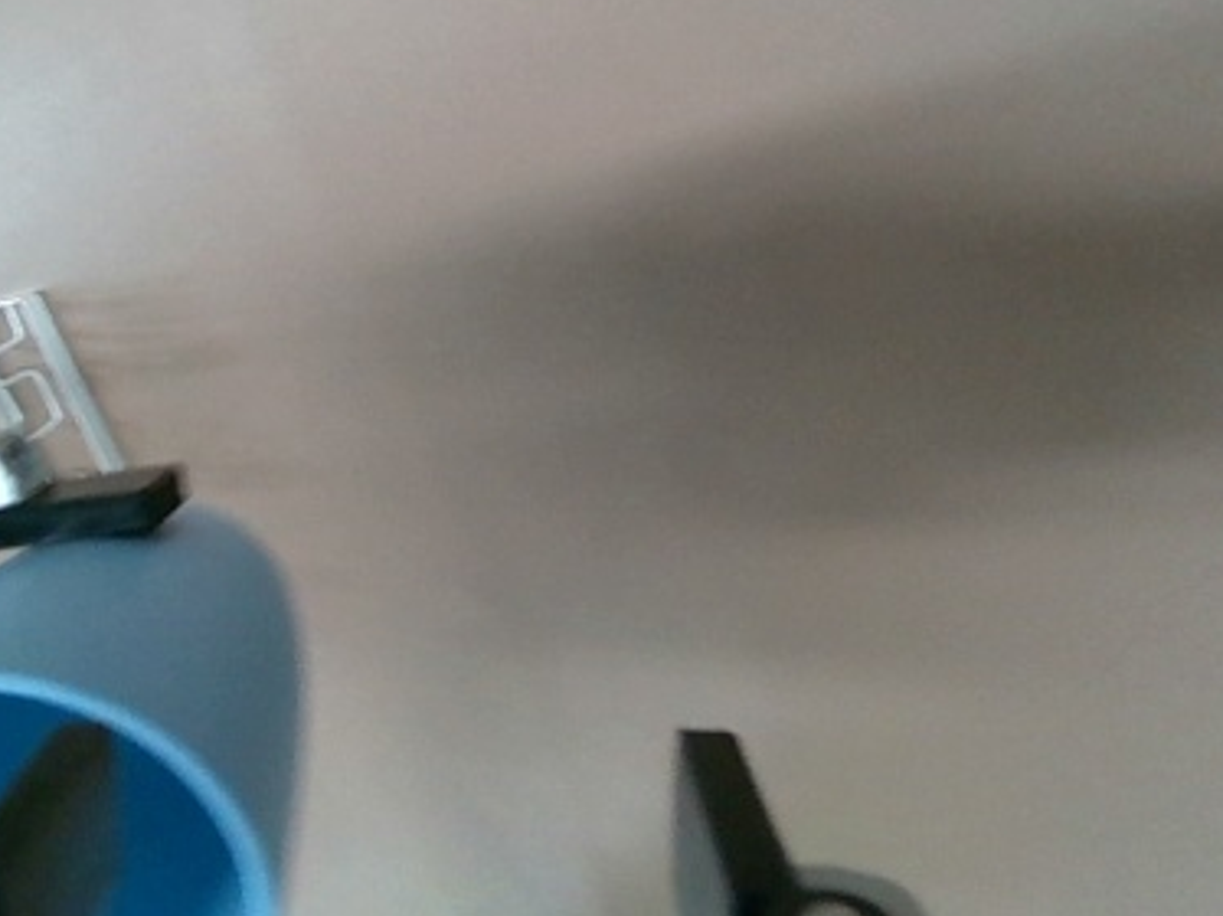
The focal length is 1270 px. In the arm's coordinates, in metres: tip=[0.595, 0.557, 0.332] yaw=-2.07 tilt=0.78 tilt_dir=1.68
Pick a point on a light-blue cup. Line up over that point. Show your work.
Light-blue cup: at (145, 639)
Going straight down, the gripper lands at: (1119, 77)
Error right in the image ~ -0.052 m
Error up in the image ~ -0.005 m
Image right, in the arm's axes = (cos(yaw), sin(yaw)) = (cos(-2.07), sin(-2.07)) = (-0.479, -0.878)
Image up, in the arm's axes = (-sin(yaw), cos(yaw)) = (0.878, -0.479)
Move = error right * image right + error up * image up = -0.052 * (-0.479, -0.878) + (-0.005) * (0.878, -0.479) = (0.021, 0.048) m
New position = tip + move = (0.595, 0.557) + (0.021, 0.048) = (0.616, 0.605) m
Length of the move = sqrt(0.021**2 + 0.048**2) = 0.052 m
Lined up to begin with (within 0.02 m)? 0.052 >= 0.02, so no
